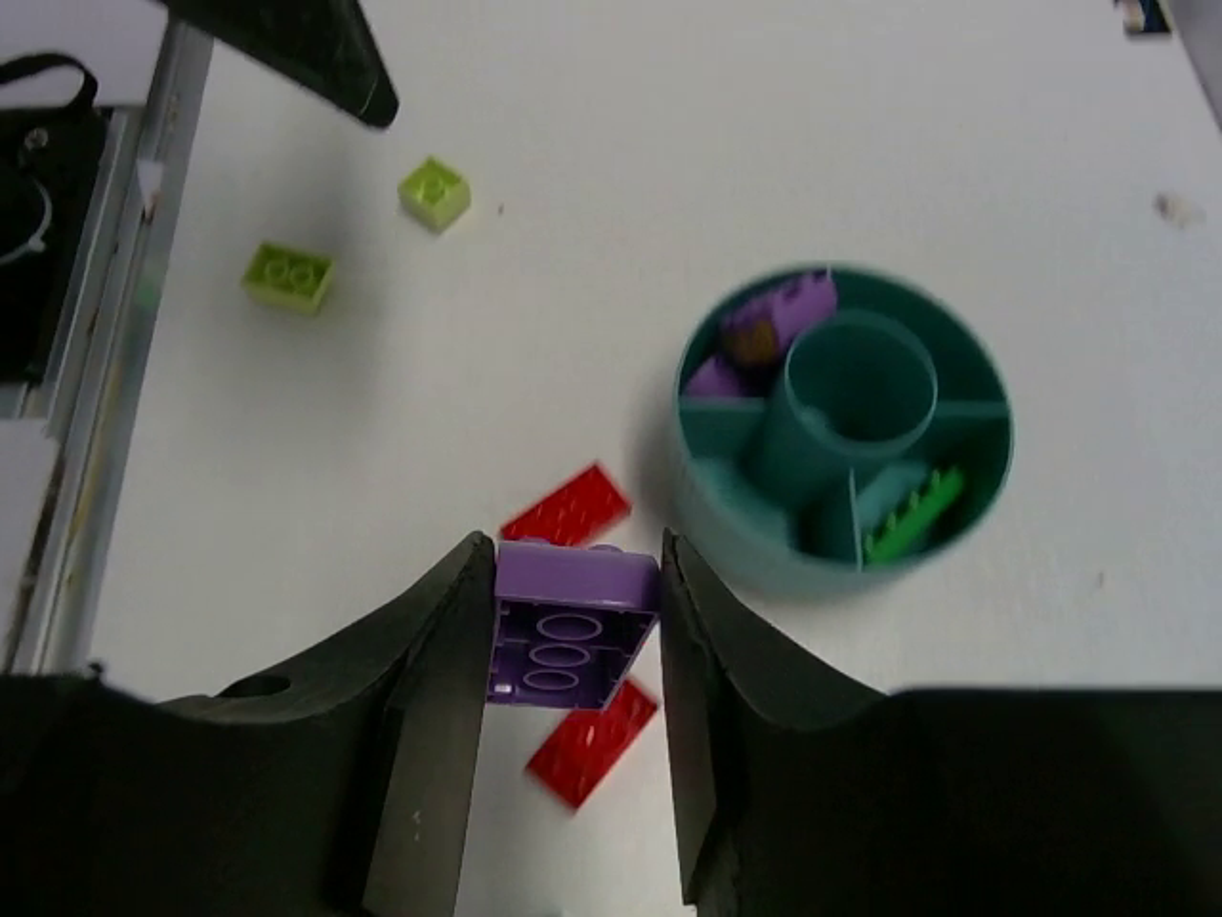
**Question:** If you rotated this photo by 180 degrees, would the lime plastic brick at column 434, row 191 be the higher of the two, compared with the purple lego at column 760, row 329?
**Answer:** no

**Question:** Which would a vertical shutter slit moving right-to-left across the frame expose first, the lime plastic brick at column 434, row 191 or the purple lego at column 760, row 329?
**Answer:** the purple lego

**Question:** Rotating the picture 90 degrees counterclockwise, which would sit farther left, the lime plastic brick at column 434, row 191 or the purple lego at column 760, row 329?
**Answer:** the lime plastic brick

